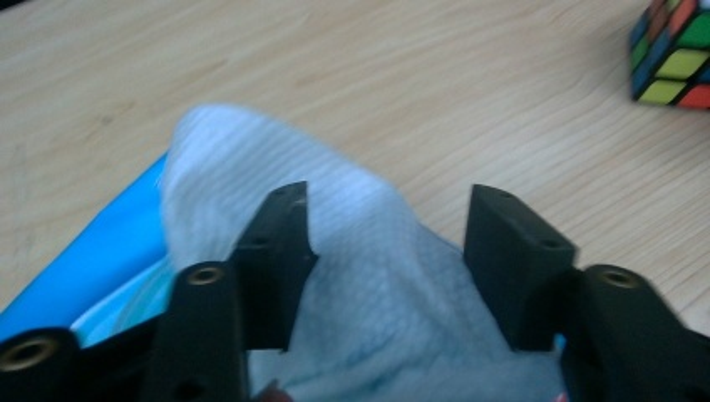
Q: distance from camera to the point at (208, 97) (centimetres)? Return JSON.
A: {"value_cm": 24.9}
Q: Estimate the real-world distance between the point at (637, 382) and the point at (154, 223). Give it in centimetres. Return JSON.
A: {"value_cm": 14.0}
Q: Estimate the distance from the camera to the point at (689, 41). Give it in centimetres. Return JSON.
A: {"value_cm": 16.9}
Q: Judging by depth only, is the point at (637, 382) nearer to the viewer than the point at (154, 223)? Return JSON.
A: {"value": true}
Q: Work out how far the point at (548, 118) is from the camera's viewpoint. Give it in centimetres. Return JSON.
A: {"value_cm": 20.5}
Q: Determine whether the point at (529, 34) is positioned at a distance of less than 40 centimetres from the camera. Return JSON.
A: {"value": true}
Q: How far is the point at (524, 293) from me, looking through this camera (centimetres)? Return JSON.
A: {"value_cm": 7.5}
